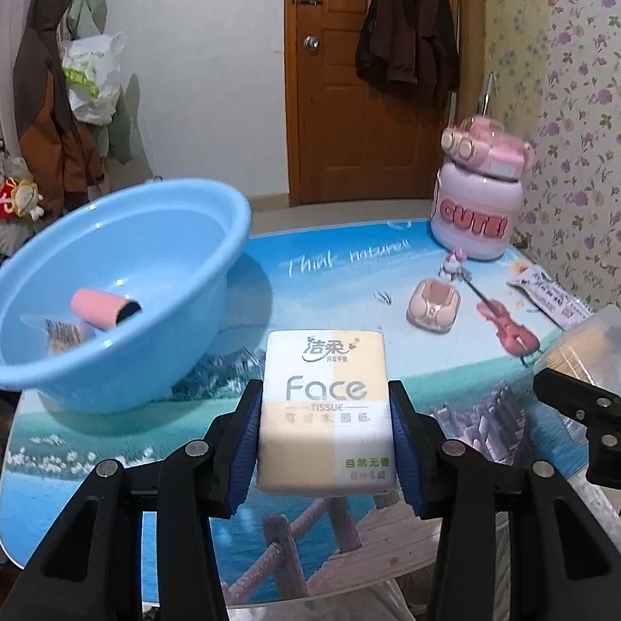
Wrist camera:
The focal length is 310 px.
The true width of the Face tissue pack located at (324, 435) is 0.044 m.
The estimated depth of the Face tissue pack located at (324, 435) from the camera is 0.096 m.
Relative to the camera, the blue basin located at (163, 243) sits at a depth of 0.286 m.
